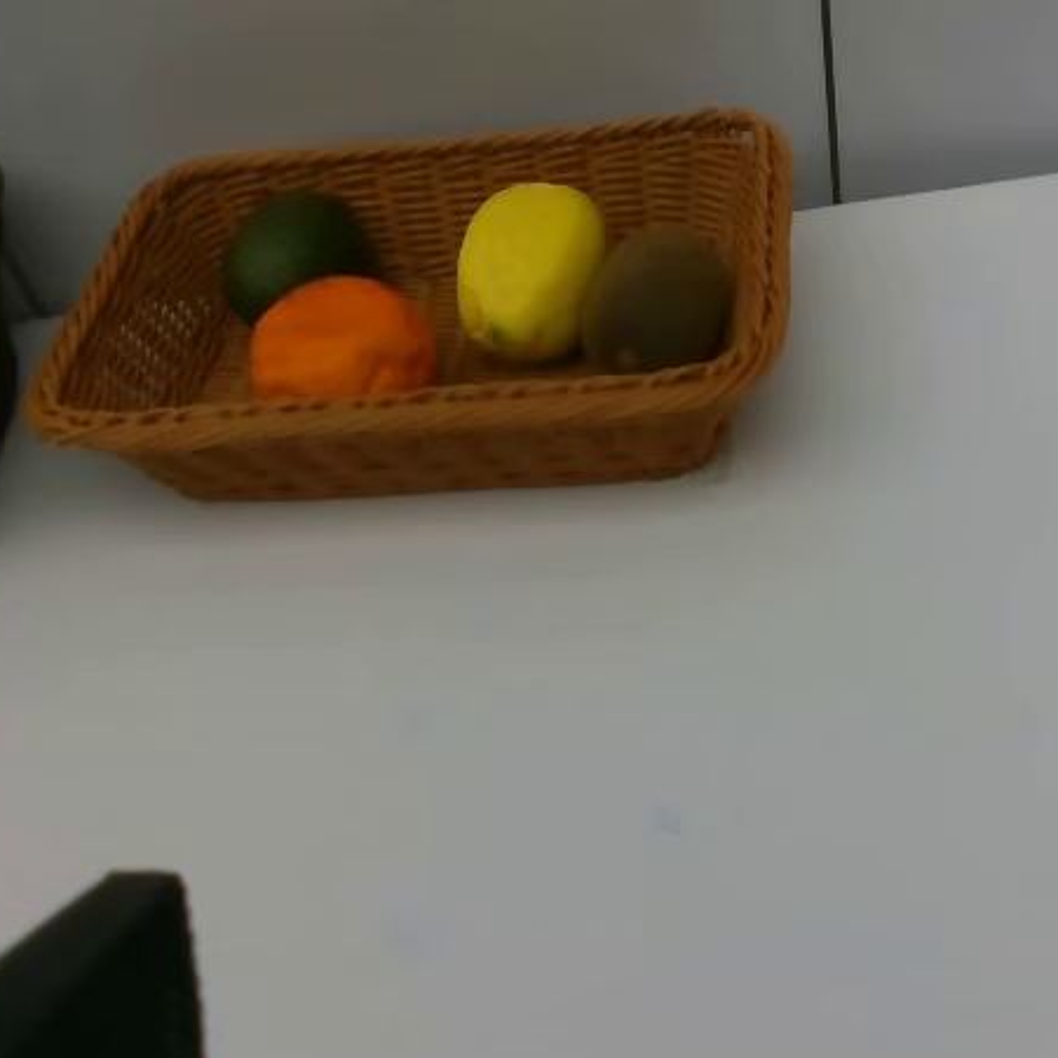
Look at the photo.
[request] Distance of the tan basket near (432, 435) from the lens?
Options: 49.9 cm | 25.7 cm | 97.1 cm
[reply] 49.9 cm
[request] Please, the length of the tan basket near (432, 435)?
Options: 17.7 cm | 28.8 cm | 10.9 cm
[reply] 28.8 cm
